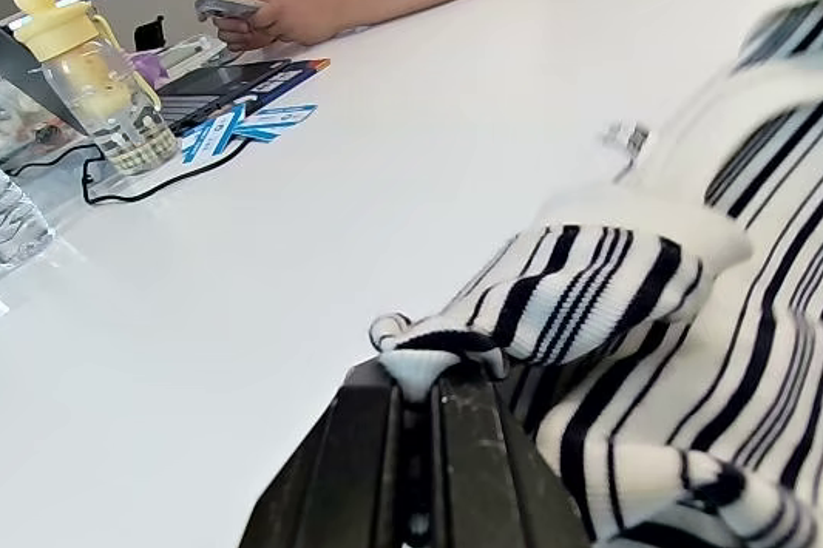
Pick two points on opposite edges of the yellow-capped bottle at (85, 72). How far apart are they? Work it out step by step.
Physical size ≈ 8.0 cm
Edges: (58, 93), (120, 48)
Size in the image = √((120 - 58)² + (93 - 48)²) = 77 px
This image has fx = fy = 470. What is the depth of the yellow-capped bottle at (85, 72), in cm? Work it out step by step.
Distance from the camera = focal length × physical size / size in the image = 470 × 8.0 / 77 = 48.8 cm
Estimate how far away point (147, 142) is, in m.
0.53
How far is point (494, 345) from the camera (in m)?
0.08
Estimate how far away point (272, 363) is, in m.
0.25
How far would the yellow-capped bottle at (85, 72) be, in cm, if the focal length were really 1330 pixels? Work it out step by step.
Distance from the camera = focal length × physical size / size in the image = 1330 × 8.0 / 77 = 138.2 cm
